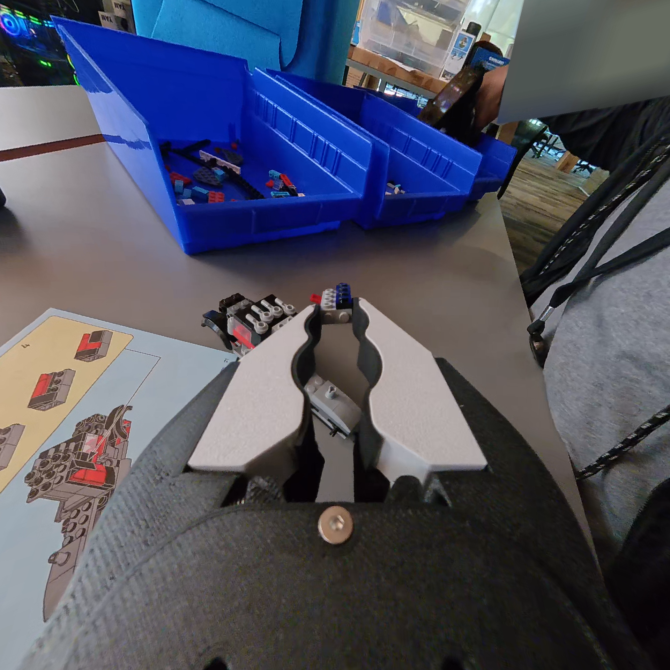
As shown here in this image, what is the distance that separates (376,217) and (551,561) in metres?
0.36

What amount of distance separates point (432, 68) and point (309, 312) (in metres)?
1.71

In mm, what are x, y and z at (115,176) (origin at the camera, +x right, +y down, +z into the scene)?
(-244, -176, 312)

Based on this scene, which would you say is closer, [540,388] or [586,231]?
[540,388]

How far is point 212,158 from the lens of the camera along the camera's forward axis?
0.38 metres

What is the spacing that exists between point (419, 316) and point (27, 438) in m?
0.29

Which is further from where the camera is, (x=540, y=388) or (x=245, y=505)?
(x=540, y=388)

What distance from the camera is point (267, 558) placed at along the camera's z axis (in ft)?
0.15

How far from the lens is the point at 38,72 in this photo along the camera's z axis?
2178 mm

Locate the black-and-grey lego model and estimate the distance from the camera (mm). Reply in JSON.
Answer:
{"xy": [250, 321], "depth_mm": 167}

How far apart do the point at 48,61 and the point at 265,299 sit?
3.59 metres

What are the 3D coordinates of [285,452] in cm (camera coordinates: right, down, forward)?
(-1.2, 2.9, 6.9)

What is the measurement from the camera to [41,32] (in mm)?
2062

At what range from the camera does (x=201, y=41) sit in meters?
0.44

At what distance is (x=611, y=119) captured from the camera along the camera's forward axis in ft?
1.37

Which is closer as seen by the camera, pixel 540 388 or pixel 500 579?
pixel 500 579

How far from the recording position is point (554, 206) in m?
3.96

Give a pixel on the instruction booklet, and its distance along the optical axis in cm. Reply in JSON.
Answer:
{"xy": [72, 417], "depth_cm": 15.1}

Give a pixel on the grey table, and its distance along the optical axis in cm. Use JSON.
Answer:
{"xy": [109, 253], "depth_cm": 23.5}

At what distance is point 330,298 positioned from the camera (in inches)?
5.71
